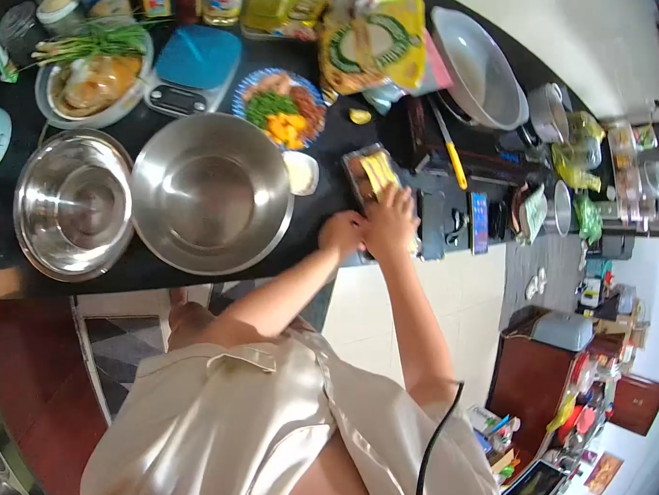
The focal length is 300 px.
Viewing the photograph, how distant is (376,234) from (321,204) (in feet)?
0.412

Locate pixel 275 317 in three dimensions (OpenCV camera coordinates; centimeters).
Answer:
(-7.9, 10.4, 42.3)

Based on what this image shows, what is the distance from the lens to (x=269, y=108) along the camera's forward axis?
483 millimetres

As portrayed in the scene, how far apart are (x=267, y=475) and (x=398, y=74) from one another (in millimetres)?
555

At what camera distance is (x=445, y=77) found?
0.420 m

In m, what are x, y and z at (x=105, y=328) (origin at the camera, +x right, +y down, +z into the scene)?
(-1.009, 0.381, 1.028)

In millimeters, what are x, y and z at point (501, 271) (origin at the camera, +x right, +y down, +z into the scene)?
(1387, 184, 2063)

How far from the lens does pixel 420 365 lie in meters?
0.401

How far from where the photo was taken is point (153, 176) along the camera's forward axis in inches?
14.70

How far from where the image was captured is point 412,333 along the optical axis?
0.417 meters

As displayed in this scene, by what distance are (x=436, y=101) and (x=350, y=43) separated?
0.741 feet

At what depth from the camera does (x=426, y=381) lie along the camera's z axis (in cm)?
38.4

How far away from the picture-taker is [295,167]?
514 millimetres

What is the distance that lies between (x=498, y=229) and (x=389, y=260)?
539mm

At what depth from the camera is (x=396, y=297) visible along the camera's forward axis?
44.1 cm

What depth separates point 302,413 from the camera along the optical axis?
220mm
